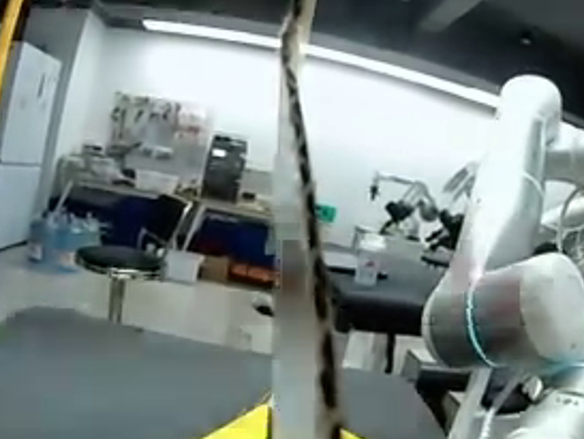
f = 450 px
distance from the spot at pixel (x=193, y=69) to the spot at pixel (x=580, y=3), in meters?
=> They're about 4.08 m apart.
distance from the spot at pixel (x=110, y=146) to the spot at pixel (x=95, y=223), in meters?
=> They're about 1.32 m apart.
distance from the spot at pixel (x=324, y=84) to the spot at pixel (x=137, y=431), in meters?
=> They're about 4.76 m apart.
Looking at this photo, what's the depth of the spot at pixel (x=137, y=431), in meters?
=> Depth: 0.42 m.
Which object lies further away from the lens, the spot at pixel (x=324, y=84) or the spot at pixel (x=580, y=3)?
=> The spot at pixel (x=324, y=84) is farther.
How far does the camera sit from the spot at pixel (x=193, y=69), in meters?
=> It's about 4.81 m away.
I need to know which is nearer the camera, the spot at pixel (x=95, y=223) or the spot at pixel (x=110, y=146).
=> That's the spot at pixel (x=95, y=223).
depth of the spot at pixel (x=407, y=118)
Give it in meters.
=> 4.86 m from the camera.
